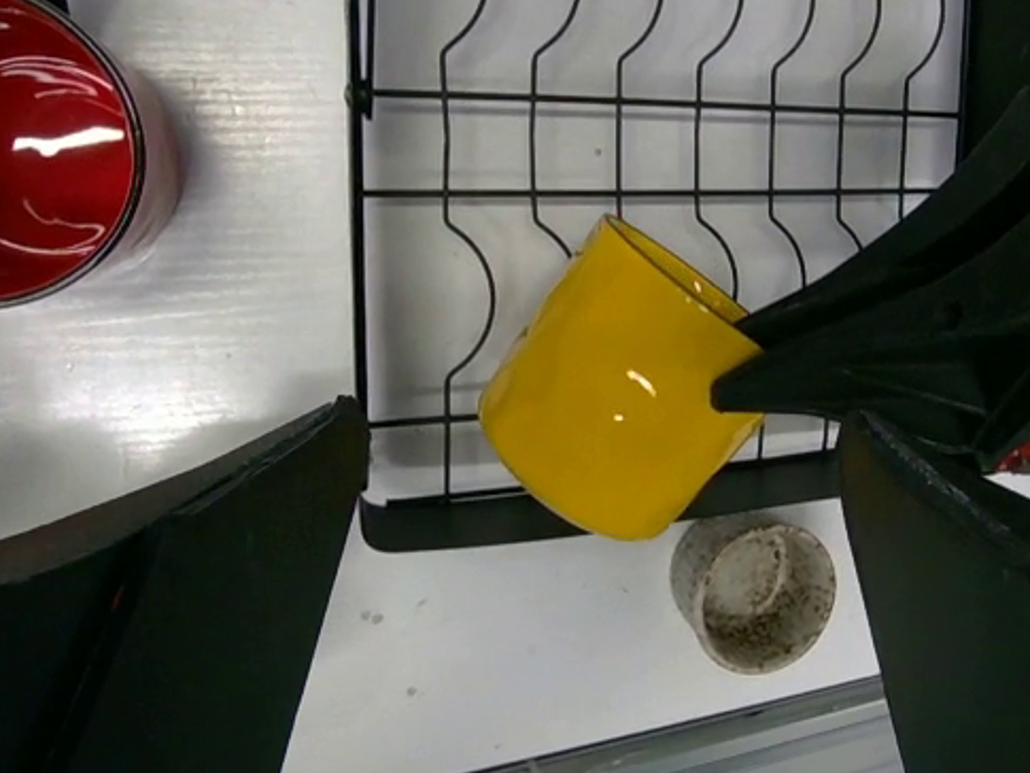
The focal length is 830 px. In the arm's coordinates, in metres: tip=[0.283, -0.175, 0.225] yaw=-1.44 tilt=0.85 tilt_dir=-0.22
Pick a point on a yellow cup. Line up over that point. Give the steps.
Yellow cup: at (599, 417)
Going straight down, the gripper lands at: (436, 319)
Error right in the image: about 0.036 m
Error up in the image: about -0.023 m
Image right, in the arm's axes = (cos(yaw), sin(yaw)) = (cos(-1.44), sin(-1.44)) = (0.130, -0.991)
Image up, in the arm's axes = (-sin(yaw), cos(yaw)) = (0.991, 0.130)
Move = error right * image right + error up * image up = 0.036 * (0.130, -0.991) + (-0.023) * (0.991, 0.130) = (-0.018, -0.039) m
New position = tip + move = (0.283, -0.175) + (-0.018, -0.039) = (0.265, -0.214) m
Length of the move = sqrt((-0.018)^2 + (-0.039)^2) = 0.043 m
Lined up to begin with (within 0.02 m)? 0.043 >= 0.02, so no
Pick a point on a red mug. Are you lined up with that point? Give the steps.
Red mug: at (66, 145)
Going straight down, the gripper lands at: (436, 319)
Error right in the image: about -0.130 m
Error up in the image: about 0.067 m
Image right, in the arm's axes = (cos(yaw), sin(yaw)) = (cos(-1.44), sin(-1.44)) = (0.130, -0.991)
Image up, in the arm's axes = (-sin(yaw), cos(yaw)) = (0.991, 0.130)
Move = error right * image right + error up * image up = -0.130 * (0.130, -0.991) + 0.067 * (0.991, 0.130) = (0.049, 0.138) m
New position = tip + move = (0.283, -0.175) + (0.049, 0.138) = (0.332, -0.037) m
Length of the move = sqrt(0.049^2 + 0.138^2) = 0.146 m
Lined up (within 0.02 m)? 0.146 >= 0.02, so no
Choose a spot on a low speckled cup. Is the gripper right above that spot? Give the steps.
Low speckled cup: at (754, 585)
Going straight down, the gripper lands at: (436, 319)
Error right in the image: about 0.154 m
Error up in the image: about -0.136 m
Image right, in the arm's axes = (cos(yaw), sin(yaw)) = (cos(-1.44), sin(-1.44)) = (0.130, -0.991)
Image up, in the arm's axes = (-sin(yaw), cos(yaw)) = (0.991, 0.130)
Move = error right * image right + error up * image up = 0.154 * (0.130, -0.991) + (-0.136) * (0.991, 0.130) = (-0.115, -0.170) m
New position = tip + move = (0.283, -0.175) + (-0.115, -0.170) = (0.168, -0.345) m
Length of the move = sqrt((-0.115)^2 + (-0.170)^2) = 0.205 m
Lined up (within 0.02 m)? 0.205 >= 0.02, so no
